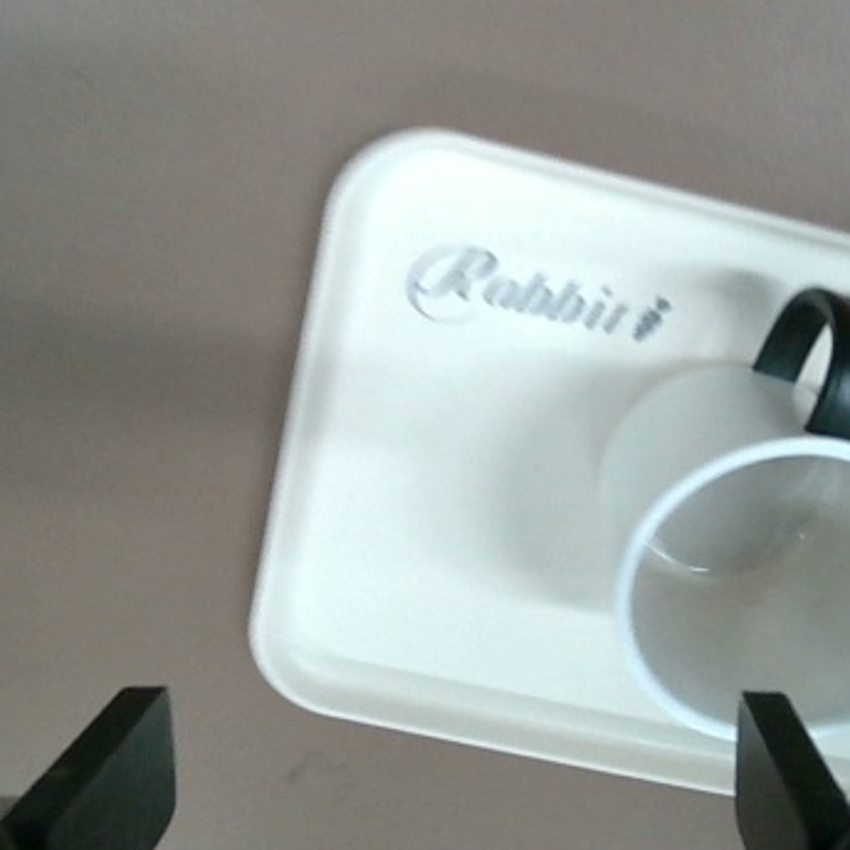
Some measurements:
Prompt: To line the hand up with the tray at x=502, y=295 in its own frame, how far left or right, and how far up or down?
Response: 0.2 in to the right, 3.0 in up

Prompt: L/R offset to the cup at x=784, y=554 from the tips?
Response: 4.2 in to the right

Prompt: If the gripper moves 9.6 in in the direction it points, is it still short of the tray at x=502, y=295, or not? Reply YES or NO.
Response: NO

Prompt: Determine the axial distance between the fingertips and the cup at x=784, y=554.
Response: 7.2 in

